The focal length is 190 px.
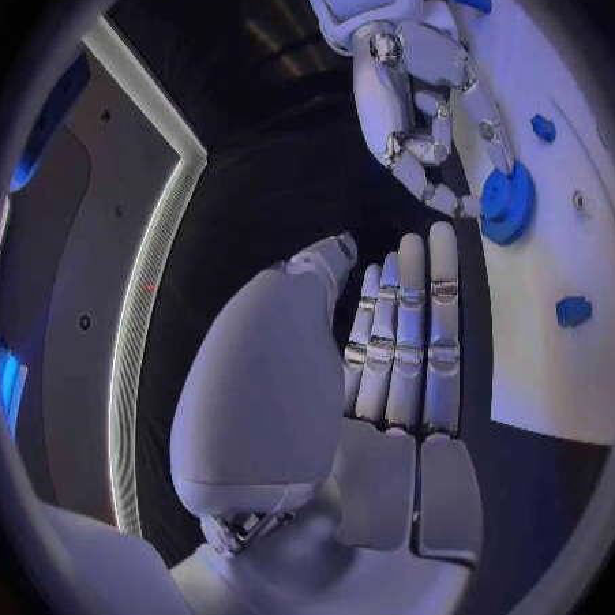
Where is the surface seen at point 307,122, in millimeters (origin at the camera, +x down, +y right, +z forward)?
(-981, -14, 986)

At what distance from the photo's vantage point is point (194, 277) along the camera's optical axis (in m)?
0.946

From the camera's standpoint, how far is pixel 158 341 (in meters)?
0.946

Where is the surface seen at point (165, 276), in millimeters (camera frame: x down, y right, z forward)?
(-177, -1004, 1080)

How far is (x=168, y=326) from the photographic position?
93.6cm

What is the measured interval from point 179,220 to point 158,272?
360mm

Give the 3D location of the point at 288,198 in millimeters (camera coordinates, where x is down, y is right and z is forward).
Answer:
(-429, -97, 845)

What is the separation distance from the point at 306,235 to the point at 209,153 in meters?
1.454

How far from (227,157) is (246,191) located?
55.4 centimetres

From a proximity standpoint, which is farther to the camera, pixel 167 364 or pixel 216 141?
pixel 216 141

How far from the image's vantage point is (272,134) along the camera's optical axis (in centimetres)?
107.8

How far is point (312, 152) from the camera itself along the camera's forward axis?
88.2 centimetres

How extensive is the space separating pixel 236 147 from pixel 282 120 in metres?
0.409

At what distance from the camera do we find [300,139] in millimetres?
953

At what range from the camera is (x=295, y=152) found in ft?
3.058

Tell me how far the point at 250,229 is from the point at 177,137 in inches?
47.89

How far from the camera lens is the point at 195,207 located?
1166 mm

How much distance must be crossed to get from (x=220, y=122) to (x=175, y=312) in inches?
50.98

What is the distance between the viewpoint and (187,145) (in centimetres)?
118.6

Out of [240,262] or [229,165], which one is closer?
[240,262]

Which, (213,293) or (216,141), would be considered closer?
(213,293)
